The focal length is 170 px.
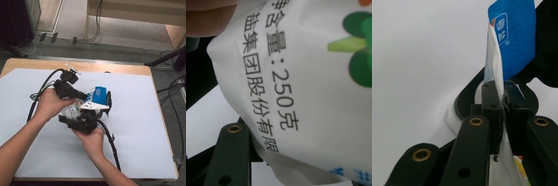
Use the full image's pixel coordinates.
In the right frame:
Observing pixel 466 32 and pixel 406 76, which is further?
pixel 466 32

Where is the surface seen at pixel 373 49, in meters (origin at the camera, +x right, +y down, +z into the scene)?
(-0.119, -0.057, 0.230)

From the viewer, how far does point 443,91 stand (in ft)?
0.778

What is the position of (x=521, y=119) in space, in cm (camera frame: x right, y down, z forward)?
(2.8, 1.3, 8.1)

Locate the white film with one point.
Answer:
(495, 58)

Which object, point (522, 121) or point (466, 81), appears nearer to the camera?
point (522, 121)

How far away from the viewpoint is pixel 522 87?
175 mm

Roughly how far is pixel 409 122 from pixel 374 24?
14.3 centimetres

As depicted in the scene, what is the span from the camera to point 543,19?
0.137m

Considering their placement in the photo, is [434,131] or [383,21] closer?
[434,131]

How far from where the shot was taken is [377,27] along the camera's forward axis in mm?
240

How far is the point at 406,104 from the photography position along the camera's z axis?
0.720 ft

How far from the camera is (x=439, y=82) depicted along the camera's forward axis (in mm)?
240

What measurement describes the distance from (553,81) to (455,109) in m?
0.102

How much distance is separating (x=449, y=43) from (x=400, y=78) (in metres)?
0.090

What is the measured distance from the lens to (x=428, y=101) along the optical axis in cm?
22.7

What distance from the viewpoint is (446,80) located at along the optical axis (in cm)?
24.3

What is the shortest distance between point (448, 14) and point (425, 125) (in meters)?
0.183

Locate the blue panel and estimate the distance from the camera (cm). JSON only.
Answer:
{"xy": [515, 35], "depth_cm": 12.4}
